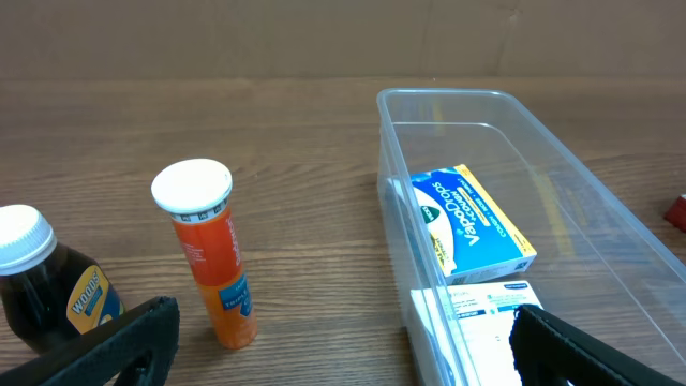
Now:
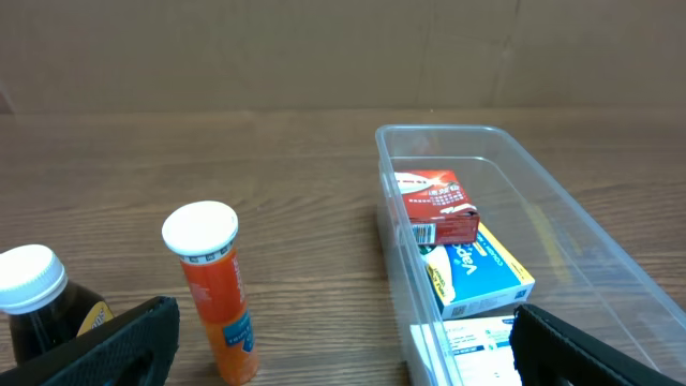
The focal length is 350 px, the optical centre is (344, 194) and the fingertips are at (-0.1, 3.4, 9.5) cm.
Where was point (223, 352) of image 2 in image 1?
[220, 316]
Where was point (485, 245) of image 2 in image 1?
[488, 214]
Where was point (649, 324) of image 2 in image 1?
[653, 291]
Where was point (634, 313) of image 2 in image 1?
[637, 281]
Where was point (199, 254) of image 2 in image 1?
[191, 212]
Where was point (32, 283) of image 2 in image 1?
[18, 243]
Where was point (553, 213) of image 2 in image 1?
[560, 182]
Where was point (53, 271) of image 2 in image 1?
[40, 232]
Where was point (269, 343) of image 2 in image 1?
[267, 309]
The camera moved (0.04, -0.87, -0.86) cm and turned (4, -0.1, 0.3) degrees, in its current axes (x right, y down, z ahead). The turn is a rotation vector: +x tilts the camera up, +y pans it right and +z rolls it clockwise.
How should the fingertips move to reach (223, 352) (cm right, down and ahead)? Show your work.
In image 1: (220, 316)
Lens distortion: small
Corrected for the turn = (220, 316) rotated by (-4, 0.1, -0.3) degrees = (218, 345)
Shift in y = 345 - 352 = -7 px, too small to triangulate
Depth by eye ~ 21.0 cm
Right of the camera = (x - centre x) * depth / focal length = (223 - 344) * 21.0 / 350 = -7.3 cm
Down from the camera = (y - centre y) * depth / focal length = (352 - 194) * 21.0 / 350 = 9.5 cm
Offset = (right, down, depth) - fingertips = (-7.3, 9.5, 21.0) - (-0.1, 3.4, 9.5) = (-7.2, 6.1, 11.5) cm
Is that point where the fingertips would close? no
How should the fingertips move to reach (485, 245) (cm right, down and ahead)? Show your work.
In image 1: (488, 214)
Lens distortion: small
Corrected for the turn = (488, 214) rotated by (-4, 0.1, -0.3) degrees = (490, 238)
Shift in y = 238 - 245 = -7 px, too small to triangulate
Depth by eye ~ 30.3 cm
Right of the camera = (x - centre x) * depth / focal length = (485 - 344) * 30.3 / 350 = 12.2 cm
Down from the camera = (y - centre y) * depth / focal length = (245 - 194) * 30.3 / 350 = 4.4 cm
Offset = (right, down, depth) - fingertips = (12.2, 4.4, 30.3) - (-0.1, 3.4, 9.5) = (12.3, 1.0, 20.8) cm
Is that point where the fingertips would close? no
